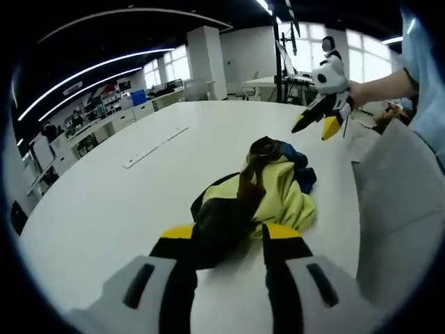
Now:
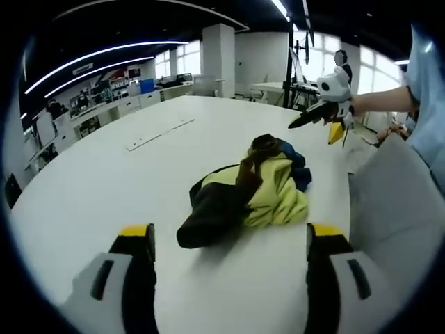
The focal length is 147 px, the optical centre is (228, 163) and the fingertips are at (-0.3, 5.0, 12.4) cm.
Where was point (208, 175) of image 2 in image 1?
[209, 188]
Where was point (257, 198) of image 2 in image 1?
[262, 210]
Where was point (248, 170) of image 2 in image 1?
[248, 182]
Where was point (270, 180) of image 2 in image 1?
[273, 188]
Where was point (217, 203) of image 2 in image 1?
[220, 221]
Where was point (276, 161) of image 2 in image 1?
[278, 166]
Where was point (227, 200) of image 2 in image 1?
[230, 216]
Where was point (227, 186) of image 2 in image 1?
[229, 200]
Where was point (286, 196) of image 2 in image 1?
[292, 202]
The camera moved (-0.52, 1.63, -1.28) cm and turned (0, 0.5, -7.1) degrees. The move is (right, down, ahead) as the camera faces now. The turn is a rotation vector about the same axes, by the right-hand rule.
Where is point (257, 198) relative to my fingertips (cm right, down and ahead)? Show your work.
In image 1: (262, 210)
Lens distortion: too large to triangulate
Depth by eye ≈ 17.7 cm
Right of the camera ≈ 3.6 cm
Down from the camera ≈ 4.4 cm
From the fingertips = (right, down, depth) - fingertips = (3.6, 4.4, 17.7) - (-0.3, 5.0, 12.4) = (3.9, -0.6, 5.3) cm
Between the fingers? no
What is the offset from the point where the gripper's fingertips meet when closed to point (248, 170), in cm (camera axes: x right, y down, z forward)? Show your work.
In image 1: (248, 182)
Lens distortion: small
Without the rotation = (248, 182) rotated by (0, -0.5, 7.1) degrees = (244, 184)
Shift in y = 184 - 170 = 14 px
Pixels from centre = 184 - 163 = 21 px
Depth = (focal length × move down - pixels from centre × move ahead) / shift = (147 × 1.63 - 21 × (-1.28)) / 14 = (239.61 - (-26.88)) / 14 = 266.49 / 14 = 19.0 cm
Right of the camera = (x - centre x) × depth / focal length = (248 - 228) × 19.0 / 147 = 2.6 cm
Down from the camera = (y - centre y) × depth / focal length = (170 - 163) × 19.0 / 147 = 0.9 cm
From the fingertips = (right, down, depth) - fingertips = (2.6, 0.9, 19.0) - (-0.3, 5.0, 12.4) = (2.9, -4.1, 6.6) cm
Between the fingers? no
